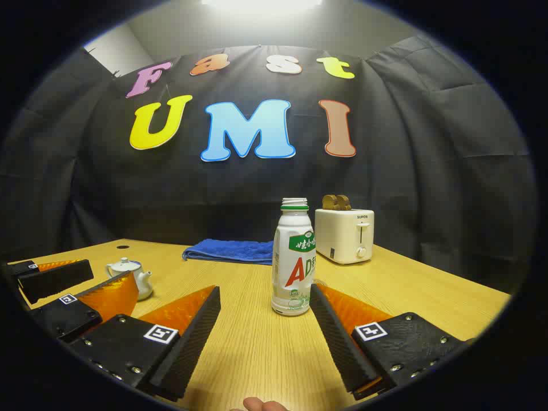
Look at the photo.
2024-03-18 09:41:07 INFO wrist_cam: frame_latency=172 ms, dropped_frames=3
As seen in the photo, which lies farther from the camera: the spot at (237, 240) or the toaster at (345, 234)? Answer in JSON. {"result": "spot at (237, 240)"}
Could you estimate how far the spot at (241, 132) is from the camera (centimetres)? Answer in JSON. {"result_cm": 62.3}
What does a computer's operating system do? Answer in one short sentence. It manages the computer's hardware and lets other programs run on it.
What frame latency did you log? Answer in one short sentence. The logged frame latency was 172 ms.
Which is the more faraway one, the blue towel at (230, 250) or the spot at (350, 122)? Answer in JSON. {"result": "spot at (350, 122)"}
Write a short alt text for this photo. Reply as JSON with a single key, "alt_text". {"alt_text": "Wide-angle wrist camera view of a wooden table with household items in front of a black backdrop decorated with colourful letters."}
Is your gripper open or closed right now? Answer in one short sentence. My gripper is open.
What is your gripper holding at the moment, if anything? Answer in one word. Nothing
